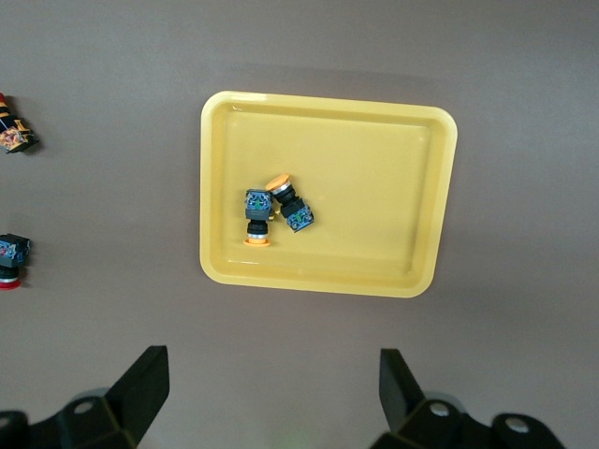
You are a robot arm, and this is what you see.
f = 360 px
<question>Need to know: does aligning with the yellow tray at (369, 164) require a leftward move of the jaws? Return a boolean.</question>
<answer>false</answer>
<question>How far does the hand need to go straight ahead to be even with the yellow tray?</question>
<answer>0.356 meters</answer>
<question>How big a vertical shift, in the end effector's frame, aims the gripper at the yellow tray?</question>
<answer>0.106 meters up</answer>
